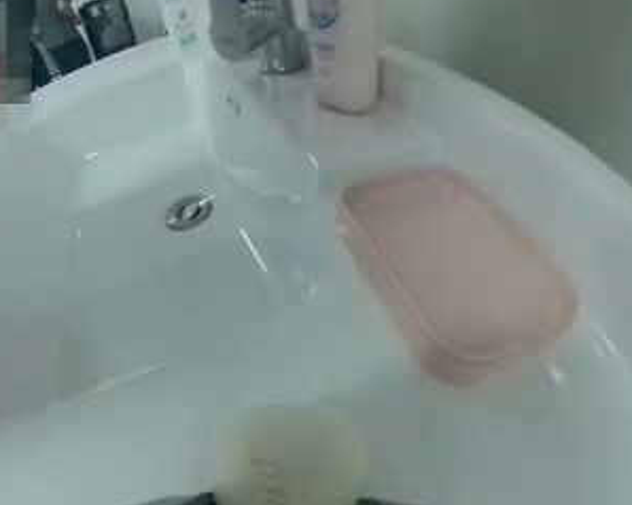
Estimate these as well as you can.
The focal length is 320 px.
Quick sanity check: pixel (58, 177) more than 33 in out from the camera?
No

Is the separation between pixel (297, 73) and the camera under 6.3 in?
No

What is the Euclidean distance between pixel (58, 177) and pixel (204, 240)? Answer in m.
0.361

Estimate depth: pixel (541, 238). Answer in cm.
14.9

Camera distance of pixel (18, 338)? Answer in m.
0.275

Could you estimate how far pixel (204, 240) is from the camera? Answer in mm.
368

